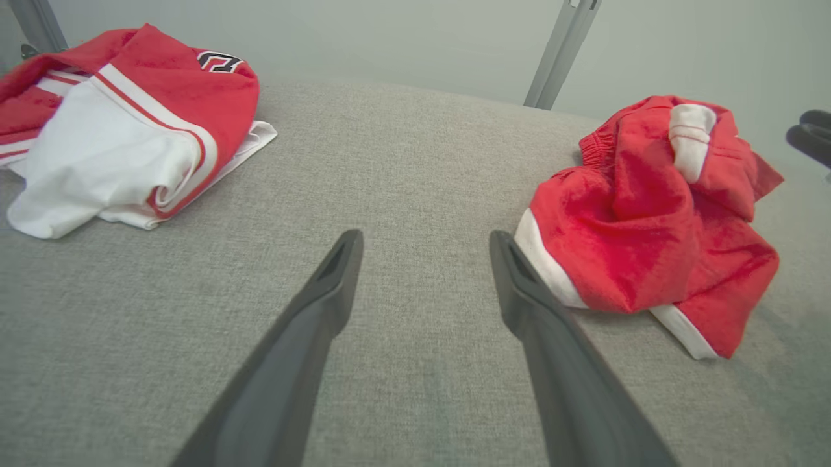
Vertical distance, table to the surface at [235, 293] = 0.0 cm
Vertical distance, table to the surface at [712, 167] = 7.1 cm
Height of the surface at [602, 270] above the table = 2.6 cm
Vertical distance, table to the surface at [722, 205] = 5.3 cm
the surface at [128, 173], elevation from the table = 2.4 cm
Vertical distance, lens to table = 15.5 cm
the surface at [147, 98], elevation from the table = 2.2 cm
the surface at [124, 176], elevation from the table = 2.3 cm
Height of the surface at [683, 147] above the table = 7.7 cm
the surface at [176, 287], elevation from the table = 0.0 cm
